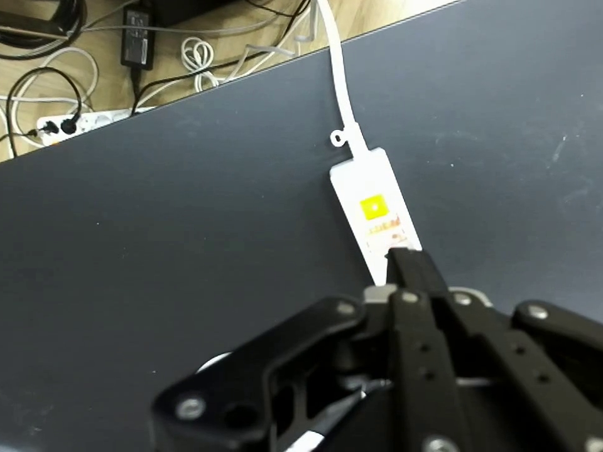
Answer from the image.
pixel [467, 307] camera depth ... 122 mm
z offset pixel [139, 358] from pixel [588, 98] ... 111 mm
closer: pixel [568, 420] or pixel [255, 105] ... Pixel [568, 420]
pixel [467, 307] / pixel [472, 158] distance ... 311 mm
